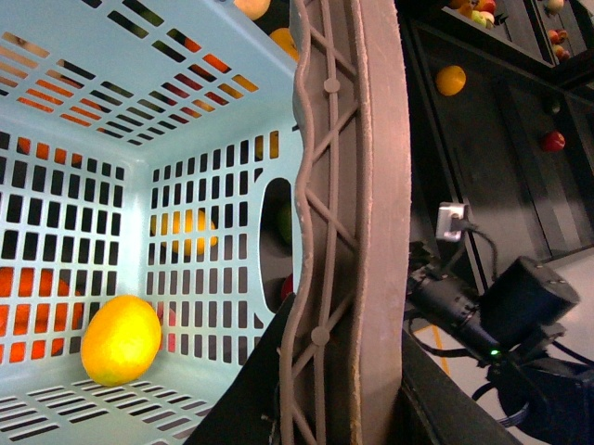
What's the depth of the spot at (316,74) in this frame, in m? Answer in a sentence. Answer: Its depth is about 0.081m.
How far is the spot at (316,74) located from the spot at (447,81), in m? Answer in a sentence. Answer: My estimate is 1.126m.
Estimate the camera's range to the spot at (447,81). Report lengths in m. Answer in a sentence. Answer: I'd say 1.051m.
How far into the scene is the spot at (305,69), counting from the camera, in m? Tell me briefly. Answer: Roughly 0.080m from the viewpoint.
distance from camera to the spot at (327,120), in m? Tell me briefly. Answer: About 0.079m from the camera.
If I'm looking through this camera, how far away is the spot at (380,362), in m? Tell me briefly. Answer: Maybe 0.067m.
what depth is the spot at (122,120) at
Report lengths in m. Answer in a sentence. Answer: That's 0.287m.
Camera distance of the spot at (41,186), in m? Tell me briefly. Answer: About 0.299m.
